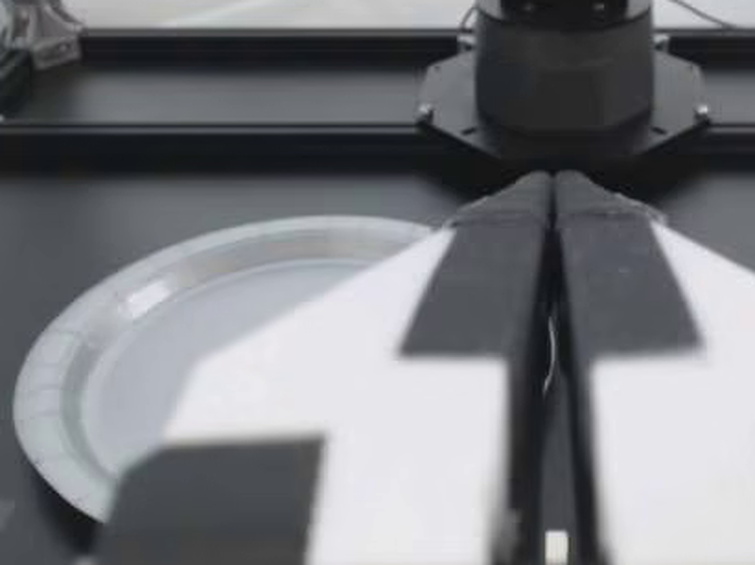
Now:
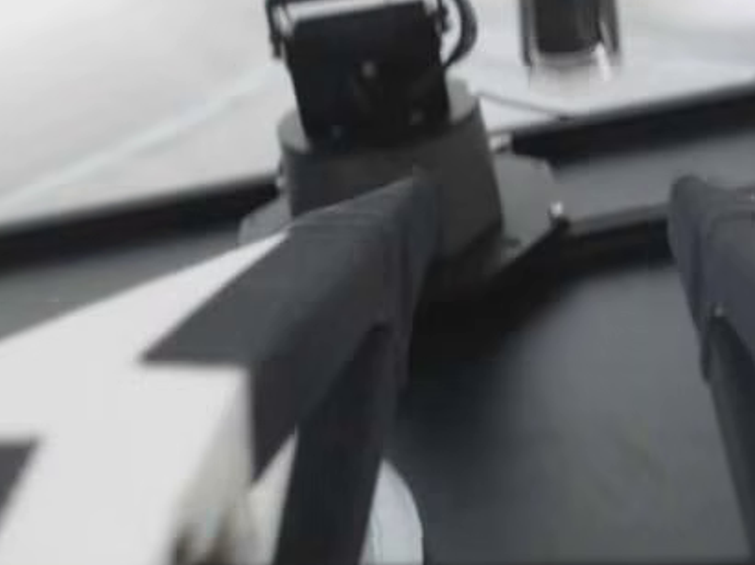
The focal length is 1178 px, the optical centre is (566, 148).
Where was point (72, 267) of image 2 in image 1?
[278, 79]
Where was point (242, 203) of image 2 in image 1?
[426, 51]
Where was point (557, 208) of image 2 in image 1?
[702, 109]
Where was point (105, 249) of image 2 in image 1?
[306, 68]
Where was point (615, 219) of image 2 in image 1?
[752, 128]
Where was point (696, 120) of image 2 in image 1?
out of view
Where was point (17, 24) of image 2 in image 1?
out of view
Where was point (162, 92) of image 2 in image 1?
out of view
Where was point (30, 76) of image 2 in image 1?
out of view
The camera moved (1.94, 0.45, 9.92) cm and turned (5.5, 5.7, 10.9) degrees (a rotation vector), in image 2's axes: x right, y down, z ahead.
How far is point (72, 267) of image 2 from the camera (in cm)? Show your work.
Same point in image 1: (278, 79)
Lens distortion: small
Corrected for the turn = (278, 79) rotated by (-5.5, -5.7, -10.9) degrees = (153, 260)
Disparity in x = 153 − 72 = 81 px
Pixels from centre = 153 − 566 = -413 px
Depth = (focal length × move right − pixels from centre × move ahead) ÷ disparity = (1178 × 1.94 − (-413) × 9.92) ÷ 81 = (2285.32 − (-4096.96)) ÷ 81 = 6382.28 ÷ 81 = 78.8 cm
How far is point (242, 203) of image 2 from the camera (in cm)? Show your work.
Same point in image 1: (426, 51)
Lens distortion: small
Corrected for the turn = (426, 51) rotated by (-5.5, -5.7, -10.9) degrees = (301, 203)
Disparity in x = 301 − 242 = 59 px
Pixels from centre = 301 − 566 = -265 px
Depth = (focal length × move right − pixels from centre × move ahead) ÷ disparity = (1178 × 1.94 − (-265) × 9.92) ÷ 59 = (2285.32 − (-2628.8)) ÷ 59 = 4914.12 ÷ 59 = 83.3 cm
